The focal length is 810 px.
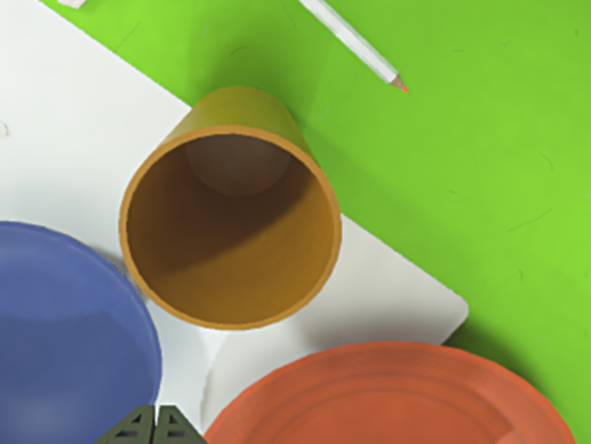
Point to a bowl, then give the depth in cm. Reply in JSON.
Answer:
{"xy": [10, 345], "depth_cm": 44.4}

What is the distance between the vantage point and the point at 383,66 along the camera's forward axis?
388mm

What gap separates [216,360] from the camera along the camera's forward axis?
45.6 centimetres

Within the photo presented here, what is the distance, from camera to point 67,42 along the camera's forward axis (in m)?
0.384

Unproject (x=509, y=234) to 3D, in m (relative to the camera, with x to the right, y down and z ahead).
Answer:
(0.111, 0.007, 0.432)

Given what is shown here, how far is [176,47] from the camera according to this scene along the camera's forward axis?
0.388 m

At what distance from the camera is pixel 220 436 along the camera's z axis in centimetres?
45.3

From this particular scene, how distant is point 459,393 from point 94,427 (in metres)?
0.205

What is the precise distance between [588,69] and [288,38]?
144 millimetres

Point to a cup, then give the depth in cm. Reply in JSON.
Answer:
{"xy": [230, 215], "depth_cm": 39.5}

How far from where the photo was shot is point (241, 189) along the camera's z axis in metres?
0.412

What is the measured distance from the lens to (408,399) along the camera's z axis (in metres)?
0.464

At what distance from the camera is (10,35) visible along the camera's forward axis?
0.382m

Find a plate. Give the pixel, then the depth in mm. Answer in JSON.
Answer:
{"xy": [420, 436], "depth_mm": 475}

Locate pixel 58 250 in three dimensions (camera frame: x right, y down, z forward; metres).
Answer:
(-0.124, 0.015, 0.414)

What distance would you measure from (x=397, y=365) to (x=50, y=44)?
0.804 ft
